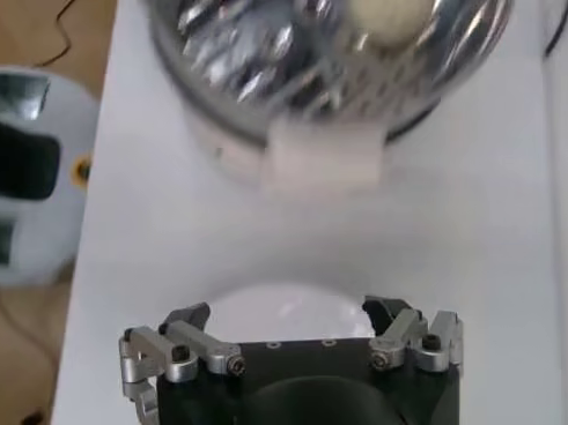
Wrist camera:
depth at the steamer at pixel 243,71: 33cm
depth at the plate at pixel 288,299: 44cm
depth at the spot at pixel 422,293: 48cm
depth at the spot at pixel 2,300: 106cm
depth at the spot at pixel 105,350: 41cm
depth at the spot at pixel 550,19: 56cm
